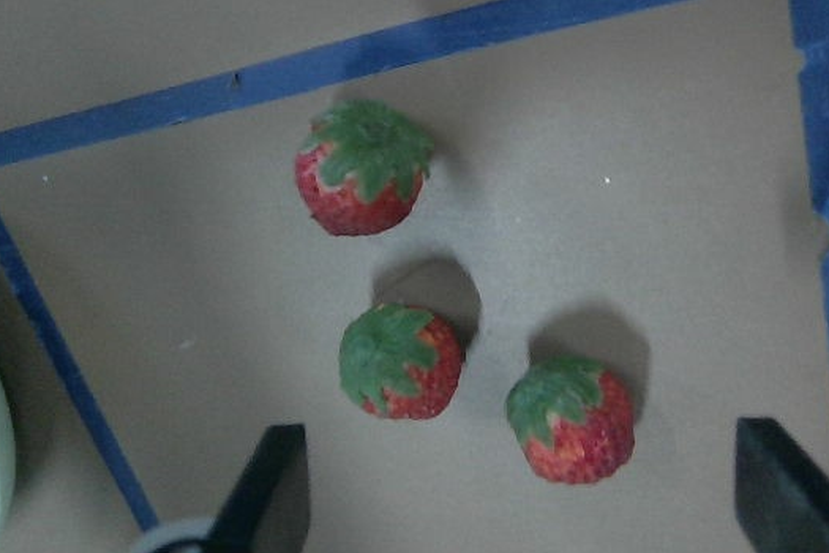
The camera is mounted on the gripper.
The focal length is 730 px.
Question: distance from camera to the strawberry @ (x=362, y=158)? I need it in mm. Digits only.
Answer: 171

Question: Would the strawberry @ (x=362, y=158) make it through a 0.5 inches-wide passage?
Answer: No

